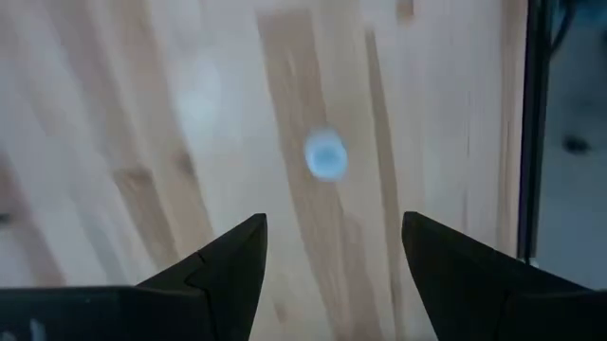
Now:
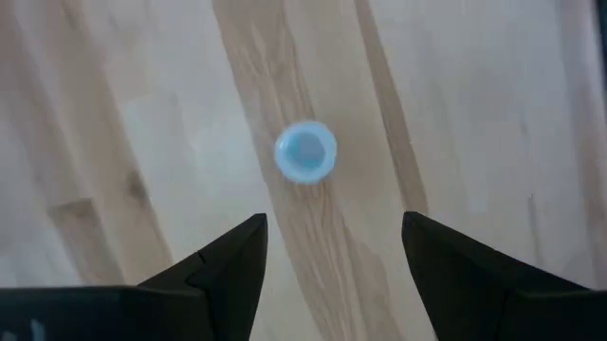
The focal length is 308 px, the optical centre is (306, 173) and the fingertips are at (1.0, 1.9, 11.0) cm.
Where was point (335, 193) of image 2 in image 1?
[335, 178]
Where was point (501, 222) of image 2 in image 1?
[445, 205]
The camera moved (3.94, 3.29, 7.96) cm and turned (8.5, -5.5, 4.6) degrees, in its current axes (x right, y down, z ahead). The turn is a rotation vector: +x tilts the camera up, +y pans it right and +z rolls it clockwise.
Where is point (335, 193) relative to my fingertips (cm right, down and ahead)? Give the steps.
Same point in image 1: (335, 178)
Lens distortion: small
With the camera's turn undone = (335, 178) rotated by (-8.5, 5.5, -4.6) degrees = (368, 221)
Shift in x = 368 − 335 = 33 px
Pixels from centre = 368 − 306 = 62 px
Depth = (focal length × move right − pixels from centre × move ahead) ÷ shift = (308 × 3.94 − 62 × 7.96) ÷ 33 = (1213.52 − 493.52) ÷ 33 = 720 ÷ 33 = 21.8 cm
Right of the camera = (x − centre x) × depth ÷ focal length = (335 − 306) × 21.8 ÷ 308 = 2.1 cm
Down from the camera = (y − centre y) × depth ÷ focal length = (193 − 173) × 21.8 ÷ 308 = 1.4 cm
From the fingertips = (right, down, depth) − fingertips = (2.1, 1.4, 21.8) − (1.0, 1.9, 11.0) = (1.1, -0.5, 10.8) cm
Between the fingers? no
